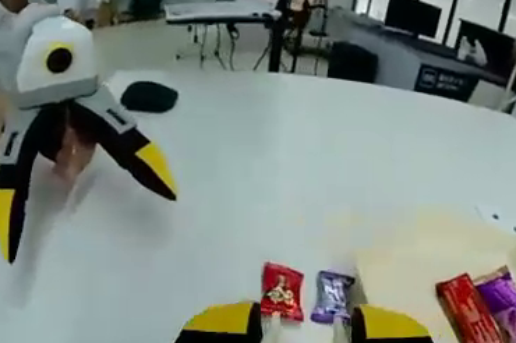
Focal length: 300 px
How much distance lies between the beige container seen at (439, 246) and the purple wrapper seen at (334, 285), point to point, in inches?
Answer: 4.7 inches.
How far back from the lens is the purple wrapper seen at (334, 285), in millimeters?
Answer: 201 millimeters.
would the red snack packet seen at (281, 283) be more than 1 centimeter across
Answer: Yes.
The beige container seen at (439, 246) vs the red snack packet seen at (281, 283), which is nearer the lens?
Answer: The red snack packet.
